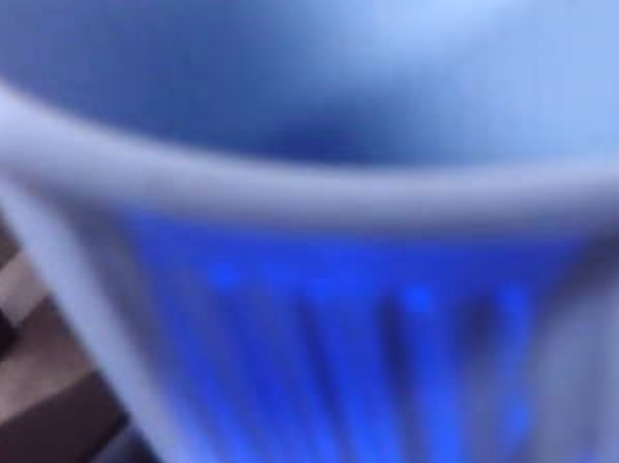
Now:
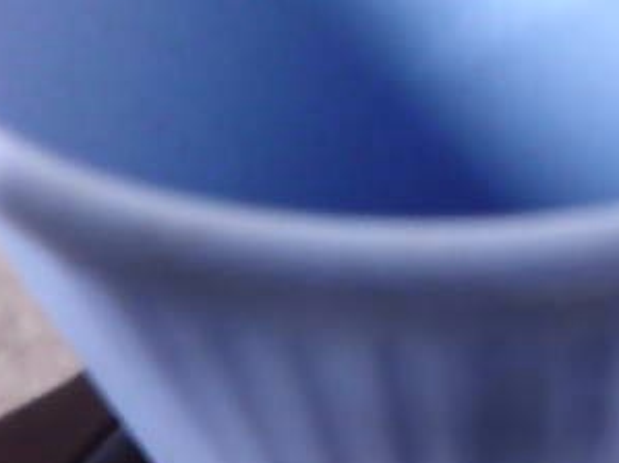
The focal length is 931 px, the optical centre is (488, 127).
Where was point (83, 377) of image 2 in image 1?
on the gripper
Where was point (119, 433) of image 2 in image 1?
on the gripper
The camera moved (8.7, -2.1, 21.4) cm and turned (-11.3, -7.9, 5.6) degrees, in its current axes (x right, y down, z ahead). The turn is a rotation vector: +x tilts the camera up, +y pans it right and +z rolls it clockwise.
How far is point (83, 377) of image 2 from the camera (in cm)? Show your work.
Match in image 1: it moves with the camera, so can't triangulate
Estimated depth ≈ 9.0 cm
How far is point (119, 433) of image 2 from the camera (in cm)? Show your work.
Match in image 1: it moves with the camera, so can't triangulate
Estimated depth ≈ 8.1 cm
